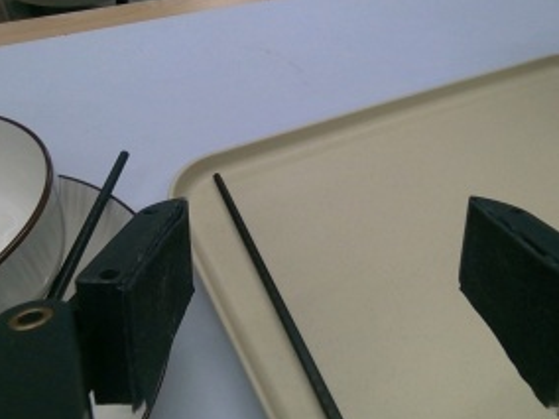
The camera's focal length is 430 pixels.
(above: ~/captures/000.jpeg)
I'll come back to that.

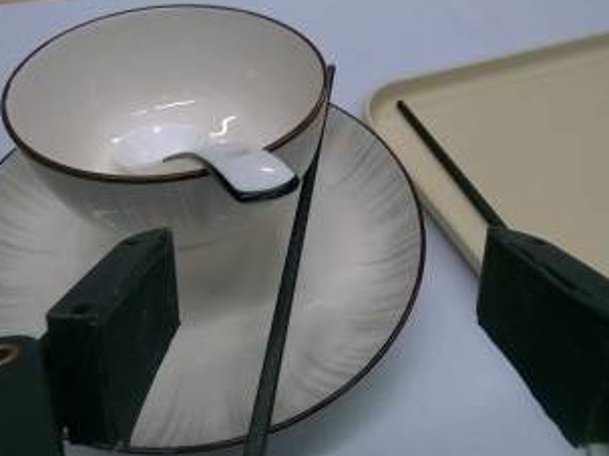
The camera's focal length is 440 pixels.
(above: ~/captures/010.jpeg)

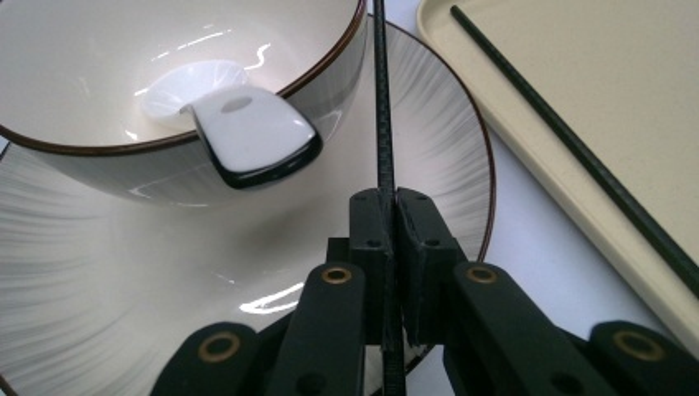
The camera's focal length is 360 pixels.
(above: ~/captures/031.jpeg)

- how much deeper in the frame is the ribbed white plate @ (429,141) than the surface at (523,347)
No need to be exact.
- About 4 inches.
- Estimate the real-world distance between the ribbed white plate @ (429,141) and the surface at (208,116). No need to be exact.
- I get 4 inches.
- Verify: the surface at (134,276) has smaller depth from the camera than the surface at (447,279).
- No
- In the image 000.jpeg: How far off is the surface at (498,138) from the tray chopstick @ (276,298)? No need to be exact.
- I get 8 inches.
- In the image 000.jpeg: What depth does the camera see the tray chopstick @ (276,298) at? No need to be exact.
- That's 8 inches.
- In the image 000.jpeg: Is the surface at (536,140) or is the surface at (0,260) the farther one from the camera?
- The surface at (536,140) lies farther out.
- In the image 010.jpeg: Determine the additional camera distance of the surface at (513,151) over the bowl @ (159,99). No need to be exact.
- The surface at (513,151) is 2 inches farther back.
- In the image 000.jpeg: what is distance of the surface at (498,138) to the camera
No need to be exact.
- 12 inches or so.
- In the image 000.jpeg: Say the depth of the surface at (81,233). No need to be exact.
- Looks like 7 inches.
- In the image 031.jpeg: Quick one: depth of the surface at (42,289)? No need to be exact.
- Around 5 inches.
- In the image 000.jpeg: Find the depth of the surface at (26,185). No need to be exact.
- It's about 7 inches away.
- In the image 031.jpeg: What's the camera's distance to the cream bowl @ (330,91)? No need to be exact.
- It's about 4 inches away.
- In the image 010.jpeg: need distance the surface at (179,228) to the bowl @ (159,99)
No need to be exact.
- Somewhere around 3 inches.
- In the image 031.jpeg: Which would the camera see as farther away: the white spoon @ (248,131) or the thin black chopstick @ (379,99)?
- The thin black chopstick, it's more distant.
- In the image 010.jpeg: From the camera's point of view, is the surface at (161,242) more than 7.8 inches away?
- No
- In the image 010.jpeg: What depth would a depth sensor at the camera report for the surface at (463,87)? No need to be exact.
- Estimated at 11 inches.
